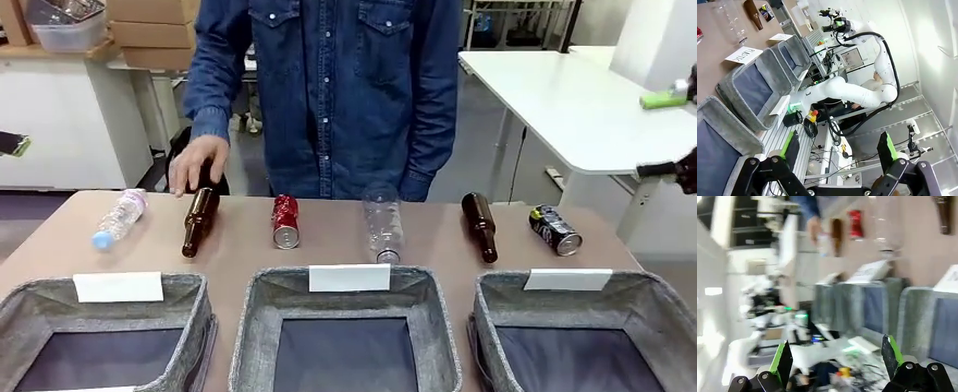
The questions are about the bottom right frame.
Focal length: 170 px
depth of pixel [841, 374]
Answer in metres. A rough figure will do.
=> approximately 1.08 metres
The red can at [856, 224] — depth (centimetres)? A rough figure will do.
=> approximately 64 centimetres
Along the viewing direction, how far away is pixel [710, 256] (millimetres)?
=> approximately 3670 millimetres
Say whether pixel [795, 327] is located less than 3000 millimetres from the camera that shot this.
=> yes
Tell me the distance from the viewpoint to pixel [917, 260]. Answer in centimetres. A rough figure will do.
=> approximately 42 centimetres
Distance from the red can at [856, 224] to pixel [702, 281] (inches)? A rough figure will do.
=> approximately 150 inches
